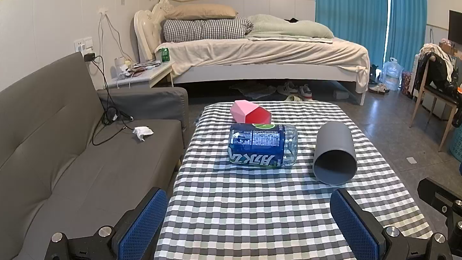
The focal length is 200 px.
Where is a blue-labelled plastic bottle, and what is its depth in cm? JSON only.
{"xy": [254, 145], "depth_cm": 30.6}
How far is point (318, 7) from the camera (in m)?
2.591
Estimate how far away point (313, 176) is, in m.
0.314
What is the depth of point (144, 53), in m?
1.459
